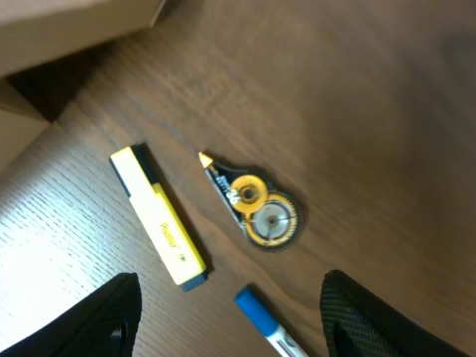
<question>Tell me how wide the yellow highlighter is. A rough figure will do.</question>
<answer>25 mm</answer>
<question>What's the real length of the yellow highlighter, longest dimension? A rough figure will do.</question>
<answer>114 mm</answer>
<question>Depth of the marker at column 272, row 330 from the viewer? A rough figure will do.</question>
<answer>245 mm</answer>
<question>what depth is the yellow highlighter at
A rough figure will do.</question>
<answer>238 mm</answer>
